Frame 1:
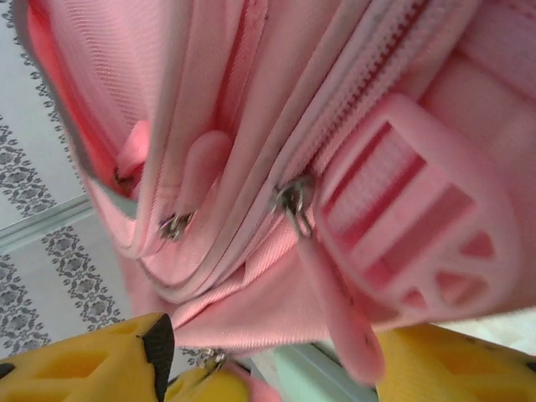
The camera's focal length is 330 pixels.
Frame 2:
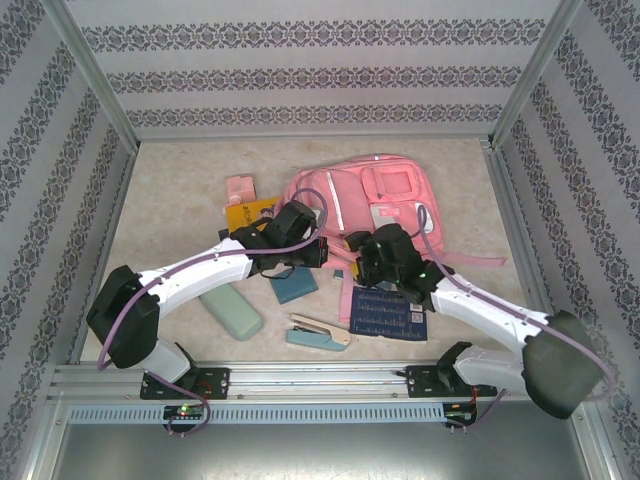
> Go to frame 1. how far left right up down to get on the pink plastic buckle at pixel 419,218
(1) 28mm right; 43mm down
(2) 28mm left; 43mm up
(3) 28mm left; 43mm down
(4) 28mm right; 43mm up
4
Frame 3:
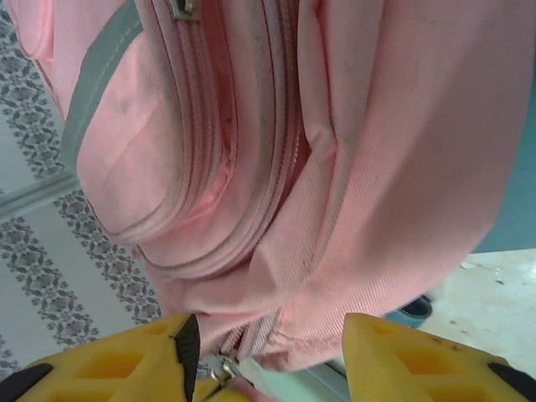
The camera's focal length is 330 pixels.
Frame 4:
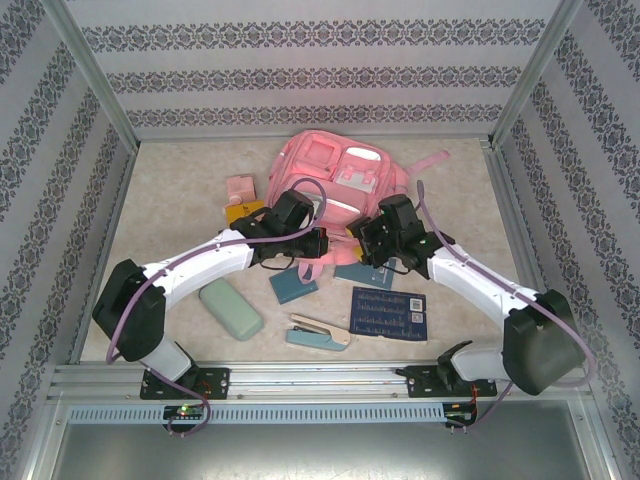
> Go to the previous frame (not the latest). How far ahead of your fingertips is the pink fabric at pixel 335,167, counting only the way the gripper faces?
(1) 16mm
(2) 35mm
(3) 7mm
2
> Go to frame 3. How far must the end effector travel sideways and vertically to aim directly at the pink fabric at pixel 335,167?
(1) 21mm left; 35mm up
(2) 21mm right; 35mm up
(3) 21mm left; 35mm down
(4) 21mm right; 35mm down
2
